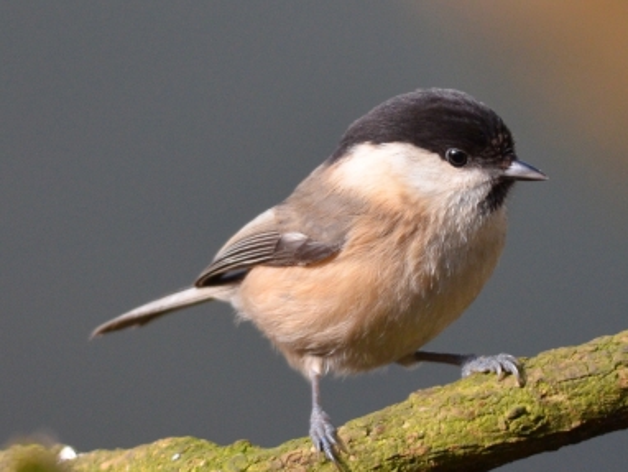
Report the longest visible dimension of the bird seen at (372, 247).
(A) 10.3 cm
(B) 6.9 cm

(A)

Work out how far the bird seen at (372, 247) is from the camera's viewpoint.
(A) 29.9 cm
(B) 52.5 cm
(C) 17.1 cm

(A)

